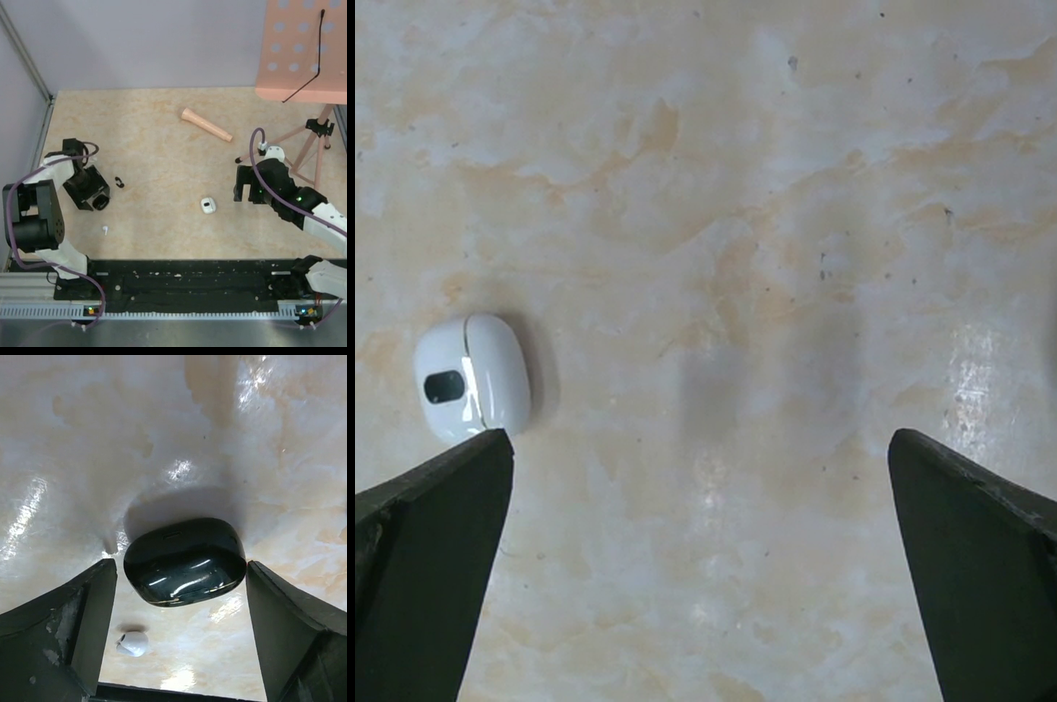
The left-right offset of the white charging case at 474,379 with respect to the end effector is 4 inches left.
In the gripper's forward direction, the gap from the tips to the white charging case at 474,379 measures 3 inches.
